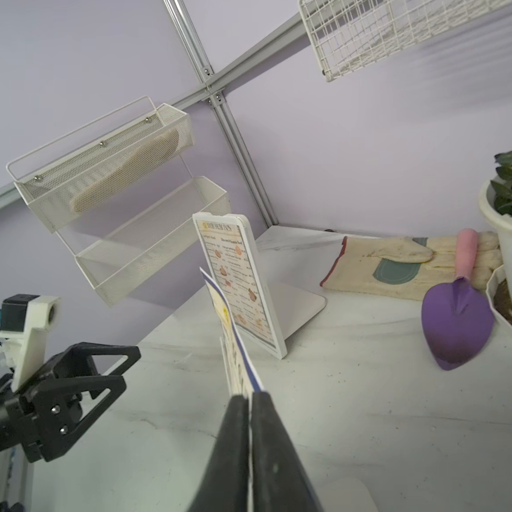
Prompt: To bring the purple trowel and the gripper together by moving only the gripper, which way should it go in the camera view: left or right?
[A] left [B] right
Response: [B] right

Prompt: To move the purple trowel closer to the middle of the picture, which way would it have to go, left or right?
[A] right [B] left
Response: [B] left

